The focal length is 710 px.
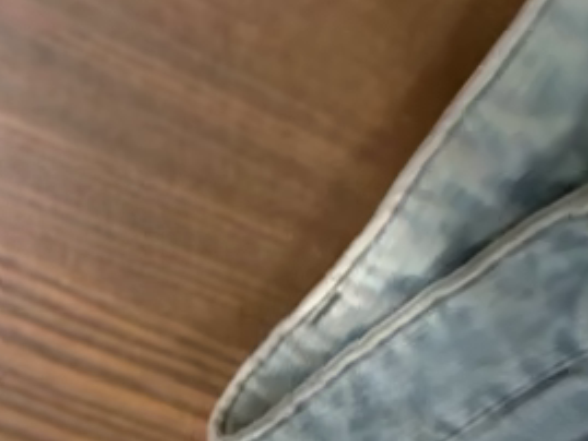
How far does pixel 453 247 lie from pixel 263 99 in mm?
47

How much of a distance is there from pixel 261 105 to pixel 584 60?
61mm

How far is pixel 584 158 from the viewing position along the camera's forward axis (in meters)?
0.132

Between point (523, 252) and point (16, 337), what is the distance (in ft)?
0.362

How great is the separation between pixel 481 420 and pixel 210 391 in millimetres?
64

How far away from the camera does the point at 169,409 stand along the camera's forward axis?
0.173 meters

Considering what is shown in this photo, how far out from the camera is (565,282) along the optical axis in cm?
13.9

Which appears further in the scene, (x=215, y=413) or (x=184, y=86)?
(x=215, y=413)

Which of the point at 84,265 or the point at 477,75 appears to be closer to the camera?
the point at 477,75

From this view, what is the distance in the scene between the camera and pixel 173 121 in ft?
0.468

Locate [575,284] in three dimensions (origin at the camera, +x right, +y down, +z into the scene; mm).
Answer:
(58, 13, 139)

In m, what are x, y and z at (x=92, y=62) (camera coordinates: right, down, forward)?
(-0.035, -0.028, 0.139)

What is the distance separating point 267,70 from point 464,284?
5.6 cm

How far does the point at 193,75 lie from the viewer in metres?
0.139

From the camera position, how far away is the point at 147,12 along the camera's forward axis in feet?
0.441

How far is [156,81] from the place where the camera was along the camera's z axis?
0.140 metres

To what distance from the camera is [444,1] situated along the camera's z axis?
5.14 inches

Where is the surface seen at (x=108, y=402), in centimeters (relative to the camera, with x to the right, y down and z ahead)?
(-4.2, 4.3, 17.3)

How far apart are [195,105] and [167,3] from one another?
18 millimetres

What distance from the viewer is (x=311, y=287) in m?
0.158

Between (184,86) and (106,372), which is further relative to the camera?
(106,372)
